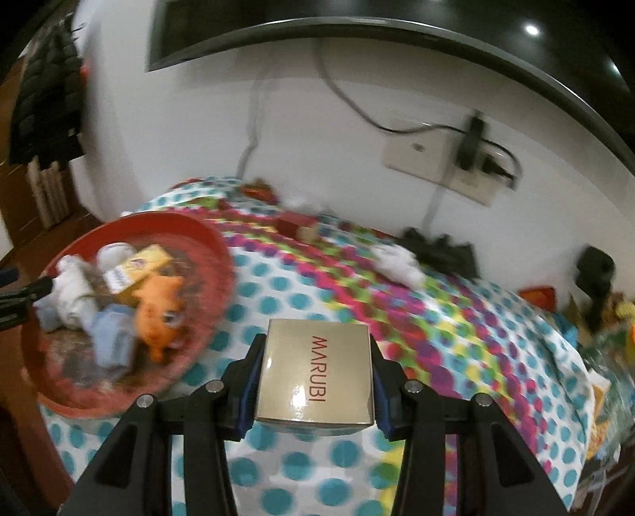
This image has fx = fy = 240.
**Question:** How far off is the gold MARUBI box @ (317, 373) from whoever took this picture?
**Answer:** About 3.4 in.

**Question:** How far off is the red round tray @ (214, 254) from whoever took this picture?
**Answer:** About 12.1 in.

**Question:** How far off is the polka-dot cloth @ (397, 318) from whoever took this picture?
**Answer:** About 10.3 in.

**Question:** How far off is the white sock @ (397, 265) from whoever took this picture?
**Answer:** About 11.5 in.

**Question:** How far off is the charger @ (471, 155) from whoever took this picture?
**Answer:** About 8.6 in.

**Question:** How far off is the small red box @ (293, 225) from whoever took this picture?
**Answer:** About 13.5 in.

